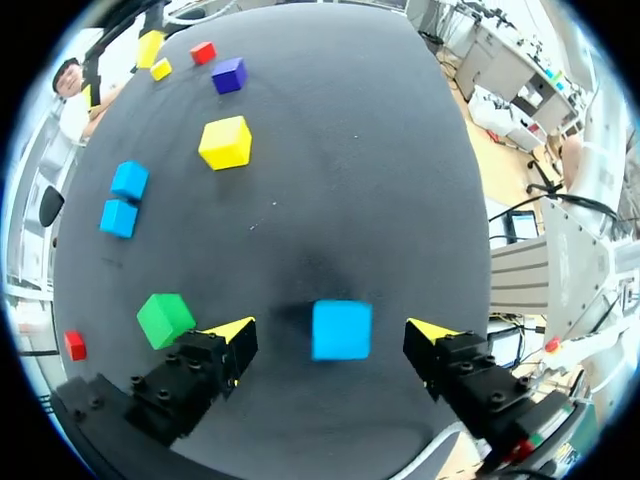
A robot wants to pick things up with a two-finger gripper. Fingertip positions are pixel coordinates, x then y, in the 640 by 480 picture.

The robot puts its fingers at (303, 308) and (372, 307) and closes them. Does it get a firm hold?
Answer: Yes

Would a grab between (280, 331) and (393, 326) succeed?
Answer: Yes

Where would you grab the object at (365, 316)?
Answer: [[296, 323], [378, 323]]

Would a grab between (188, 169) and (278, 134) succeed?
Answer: Yes

